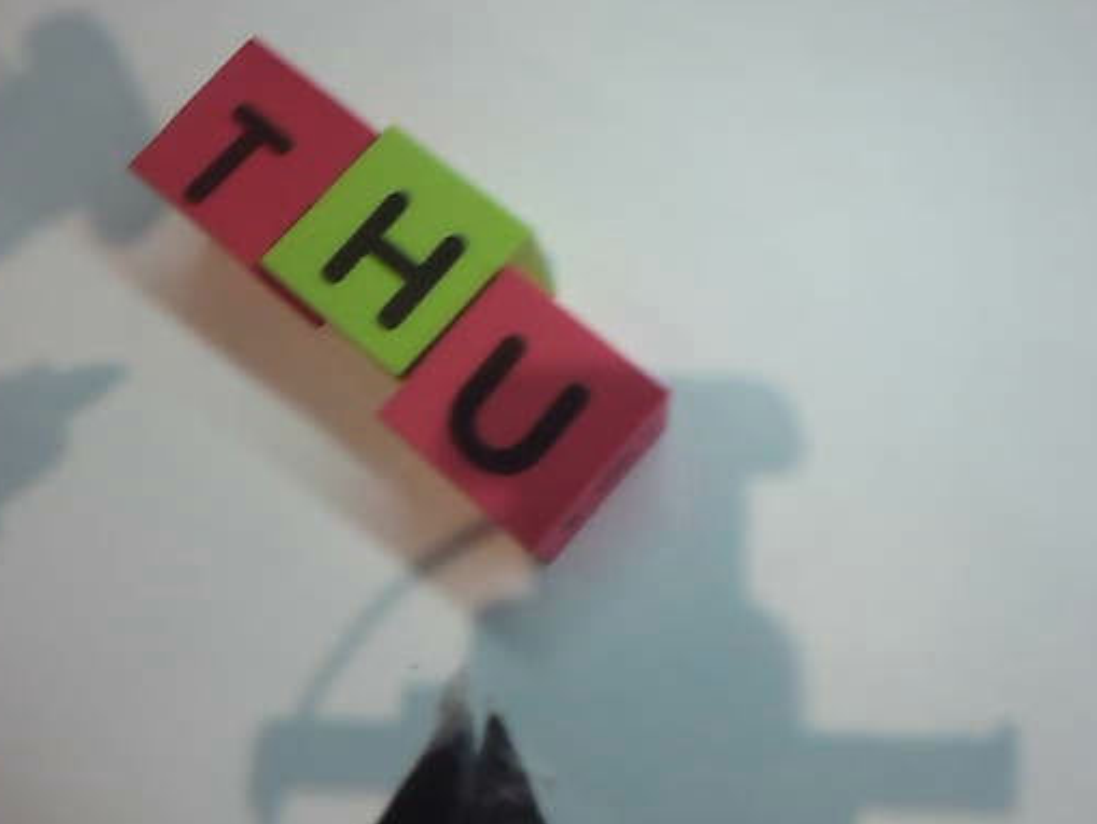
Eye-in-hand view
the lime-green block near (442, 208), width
~4.9 centimetres

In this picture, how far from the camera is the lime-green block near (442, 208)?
~25.0 centimetres

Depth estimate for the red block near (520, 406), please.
~23.0 centimetres

